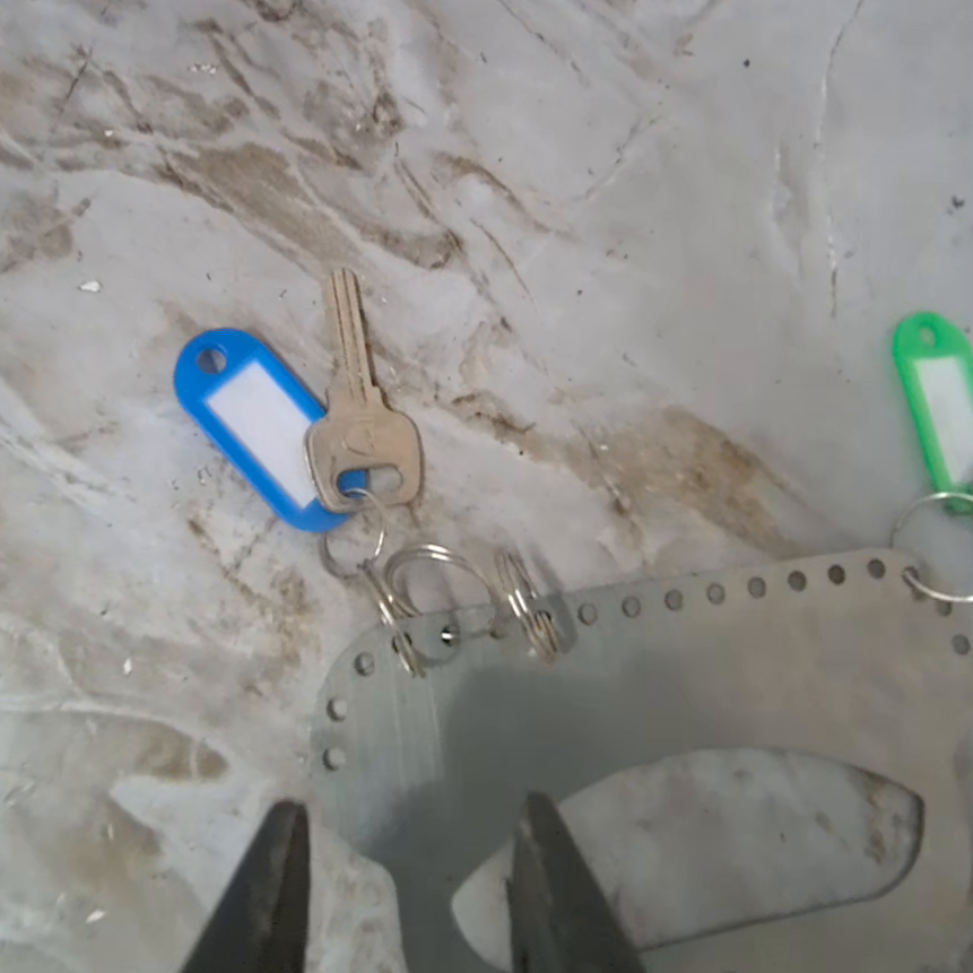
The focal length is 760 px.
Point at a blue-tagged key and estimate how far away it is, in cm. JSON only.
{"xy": [236, 389], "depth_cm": 16.4}
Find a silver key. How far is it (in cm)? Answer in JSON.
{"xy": [364, 435], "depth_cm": 16.6}
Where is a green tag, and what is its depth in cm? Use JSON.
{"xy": [937, 365], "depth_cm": 19.2}
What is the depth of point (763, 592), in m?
0.170
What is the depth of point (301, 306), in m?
0.175
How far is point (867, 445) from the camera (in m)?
0.186
